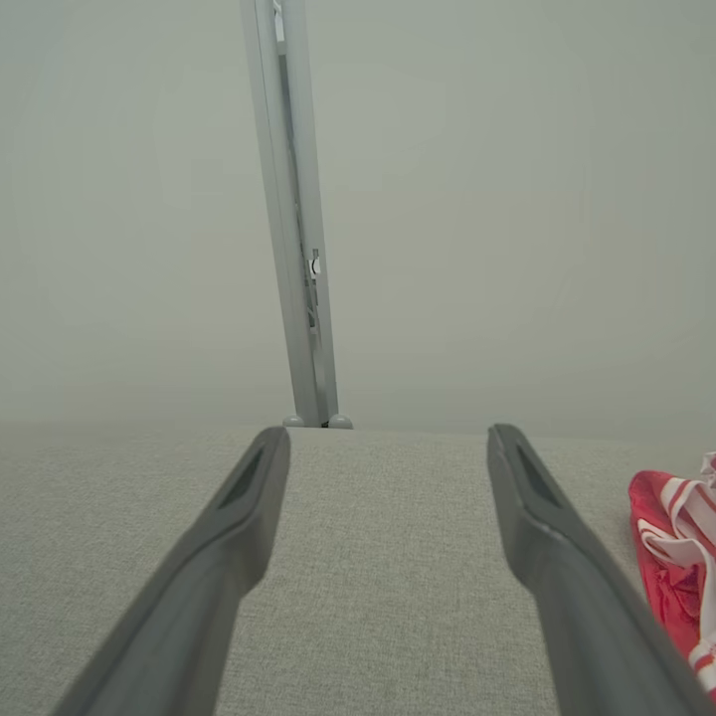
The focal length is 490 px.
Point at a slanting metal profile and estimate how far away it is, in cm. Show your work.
Pixel: (277, 73)
Edge pixels: (268, 216), (320, 211)
Apparent size = sqrt((320 - 268)^2 + (216 - 211)^2) = 52 px
Physical size ≈ 7.2 cm
Distance from the camera = focal length * physical size / apparent size = 490 * 7.2 / 52 = 67.8 cm
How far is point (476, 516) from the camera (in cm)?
32.2
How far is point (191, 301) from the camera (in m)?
0.739
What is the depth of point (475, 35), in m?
0.553
